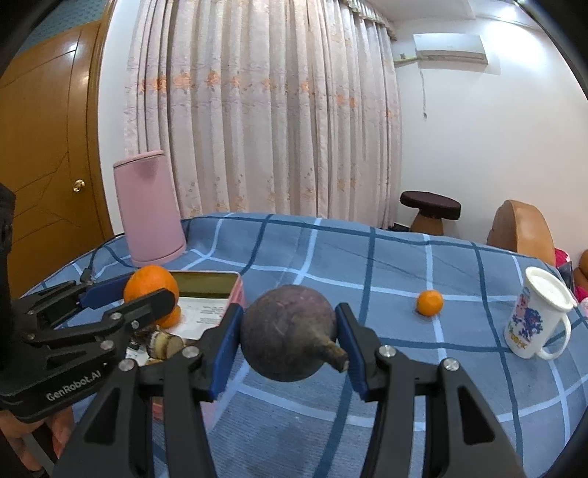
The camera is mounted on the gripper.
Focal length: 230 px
How wide must the gripper open to fit around the dark purple round fruit at 289,329, in mm? Answer: 46 millimeters.
Estimate the real-world distance between the dark stool at 436,208 and the dark purple round fruit at 289,329. In mm, please. Answer: 2023 millimeters.
Along the viewing direction, how far away is the dark purple round fruit at 289,329, in mm? Answer: 89 millimeters.
ok so the dark stool and the small orange fruit at 429,302, which one is further away from the camera in this shot Answer: The dark stool.
